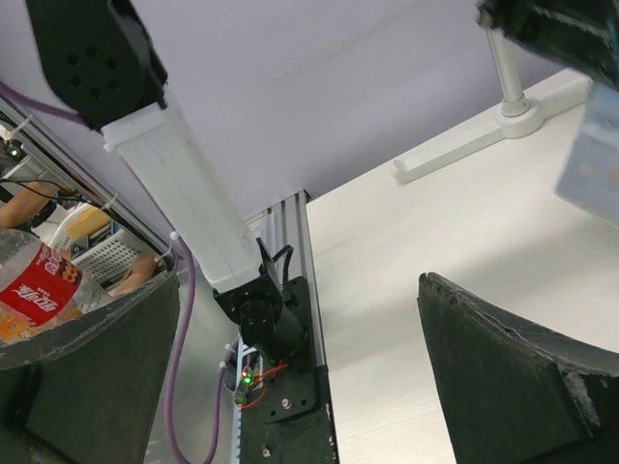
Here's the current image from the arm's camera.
Operator: Is the spot at pixel (x=317, y=404) or the spot at pixel (x=383, y=235) the nearer one?
Robot: The spot at pixel (x=317, y=404).
Operator: Depth reading at the spot at pixel (x=207, y=310), in cm?
Robot: About 66.7 centimetres.
Operator: What's the distance between the spot at pixel (x=317, y=404) and the spot at pixel (x=542, y=359), in cm?
Robot: About 40.9 centimetres.
Operator: Camera distance of the spot at pixel (x=327, y=239), in cm?
Robot: About 63.7 centimetres.
Operator: depth of the spot at pixel (x=372, y=84)
(Unit: cm)
Robot: About 64.6 centimetres.
Operator: Now find how far the spot at pixel (x=327, y=239) is from the spot at pixel (x=383, y=235). (Unit: cm)
Robot: About 9.5 centimetres.
Operator: What is the depth value of the spot at pixel (x=542, y=359), in cm?
Robot: About 7.5 centimetres.
